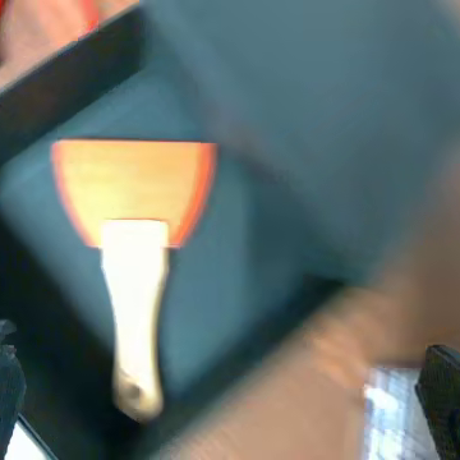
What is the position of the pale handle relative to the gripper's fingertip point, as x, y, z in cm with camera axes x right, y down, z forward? [-5.4, -2.8, 17.8]
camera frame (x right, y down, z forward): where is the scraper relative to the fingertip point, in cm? [-5.6, -6.5, 18.2]
